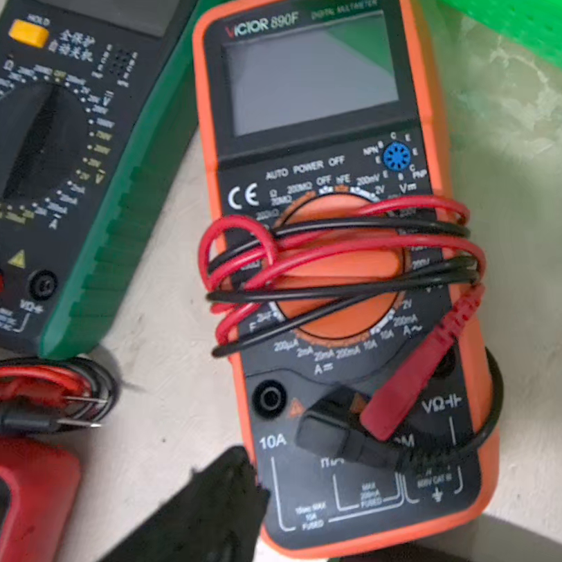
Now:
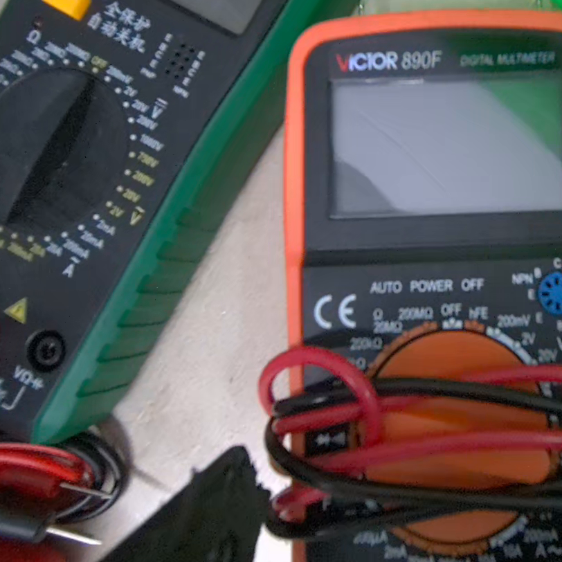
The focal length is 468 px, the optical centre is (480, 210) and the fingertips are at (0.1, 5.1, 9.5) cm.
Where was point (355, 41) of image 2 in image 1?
[236, 16]
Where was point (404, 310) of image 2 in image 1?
[291, 187]
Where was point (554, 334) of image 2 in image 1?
[397, 183]
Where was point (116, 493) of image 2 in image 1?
[111, 400]
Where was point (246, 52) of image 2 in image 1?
[168, 48]
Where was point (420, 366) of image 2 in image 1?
[305, 218]
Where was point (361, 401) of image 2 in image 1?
[263, 242]
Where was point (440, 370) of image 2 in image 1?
[318, 218]
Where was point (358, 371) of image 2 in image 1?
[260, 225]
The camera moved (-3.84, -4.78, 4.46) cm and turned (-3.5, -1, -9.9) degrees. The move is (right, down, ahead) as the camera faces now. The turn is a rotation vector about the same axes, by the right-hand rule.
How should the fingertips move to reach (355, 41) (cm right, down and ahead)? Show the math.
Match in image 1: (236, 16)
Lens distortion: small
Corrected for the turn = (236, 16) rotated by (3.5, 1, 9.9) degrees = (279, -56)
Parallax in y = -56 - 41 = -97 px
Pixels from centre = -56 - 210 = -266 px
Depth = (focal length * move down - pixels from centre * move ahead) / parallax = (468 * (-4.78) - (-266) * 4.46) / (-97) = (-2237.04 - (-1186.36)) / (-97) = -1050.68 / (-97) = 10.8 cm
Right of the camera ≈ -2.9 cm
Down from the camera ≈ -3.7 cm
From the fingertips = (right, down, depth) - fingertips = (-2.9, -3.7, 10.8) - (0.1, 5.1, 9.5) = (-3.0, -8.8, 1.3) cm
Between the fingers? no
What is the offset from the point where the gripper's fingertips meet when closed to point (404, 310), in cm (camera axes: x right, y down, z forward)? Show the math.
Match in image 1: (291, 187)
Lens distortion: small
Corrected for the turn = (291, 187) rotated by (3.5, 1, 9.9) degrees = (308, 127)
Parallax in y = 127 - 310 = -183 px
Pixels from centre = 127 - 210 = -83 px
Depth = (focal length * move down - pixels from centre * move ahead) / parallax = (468 * (-4.78) - (-83) * 4.46) / (-183) = (-2237.04 - (-370.18)) / (-183) = -1866.86 / (-183) = 10.2 cm
Right of the camera ≈ -1.7 cm
Down from the camera ≈ 2.0 cm
From the fingertips = (right, down, depth) - fingertips = (-1.7, 2.0, 10.2) - (0.1, 5.1, 9.5) = (-1.8, -3.1, 0.7) cm
Between the fingers? no
